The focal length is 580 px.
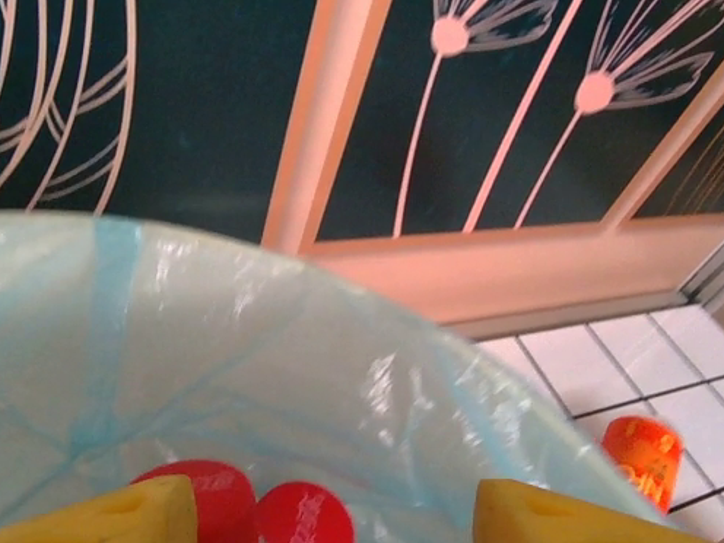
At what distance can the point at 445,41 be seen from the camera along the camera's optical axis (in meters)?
0.354

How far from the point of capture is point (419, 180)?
43.4 centimetres

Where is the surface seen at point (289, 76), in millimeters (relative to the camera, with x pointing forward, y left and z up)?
(327, 41, 110)

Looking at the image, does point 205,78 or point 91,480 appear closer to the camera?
point 91,480

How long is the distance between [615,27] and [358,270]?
9.88 inches

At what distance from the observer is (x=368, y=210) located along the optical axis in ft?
1.432

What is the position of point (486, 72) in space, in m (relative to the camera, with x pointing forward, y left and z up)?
(0.384, -0.080, 0.129)

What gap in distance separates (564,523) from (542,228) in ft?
1.644

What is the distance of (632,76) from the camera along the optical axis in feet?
1.457

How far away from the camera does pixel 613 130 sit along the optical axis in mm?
484

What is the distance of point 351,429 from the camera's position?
5.75 inches

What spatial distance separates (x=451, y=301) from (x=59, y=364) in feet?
1.534

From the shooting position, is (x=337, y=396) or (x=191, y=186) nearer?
(x=337, y=396)

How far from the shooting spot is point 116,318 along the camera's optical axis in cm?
14.0

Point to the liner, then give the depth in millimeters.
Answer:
(445, 409), 137 millimeters

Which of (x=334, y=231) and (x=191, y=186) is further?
(x=334, y=231)

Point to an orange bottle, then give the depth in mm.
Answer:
(642, 453), 457 mm

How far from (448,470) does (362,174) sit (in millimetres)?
293

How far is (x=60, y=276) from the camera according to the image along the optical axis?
13.2cm
